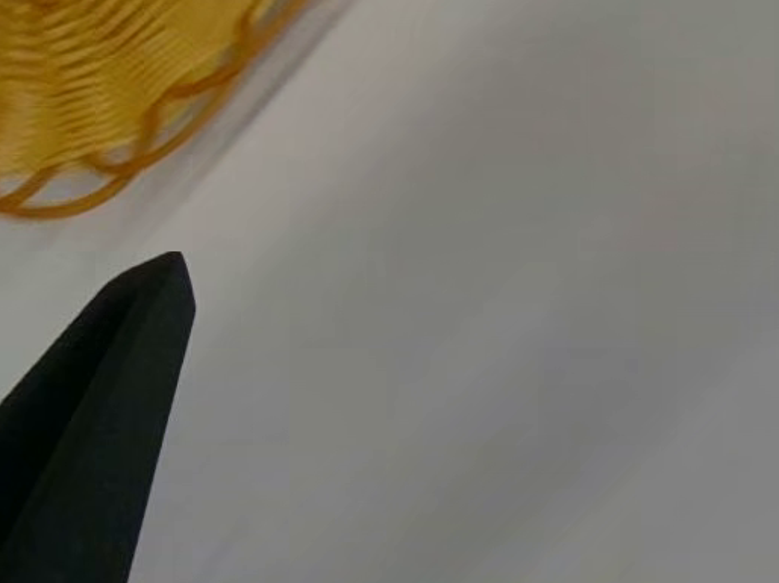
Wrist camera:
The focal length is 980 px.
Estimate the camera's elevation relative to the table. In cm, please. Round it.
28
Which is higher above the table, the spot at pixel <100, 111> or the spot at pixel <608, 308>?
spot at pixel <100, 111>
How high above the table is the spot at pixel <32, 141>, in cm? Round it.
3
